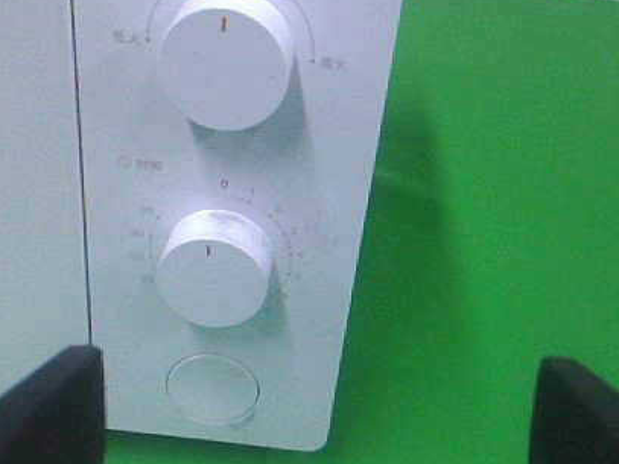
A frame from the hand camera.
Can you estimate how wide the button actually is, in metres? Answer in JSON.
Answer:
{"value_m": 0.035}
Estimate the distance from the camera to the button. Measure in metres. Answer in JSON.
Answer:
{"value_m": 0.285}
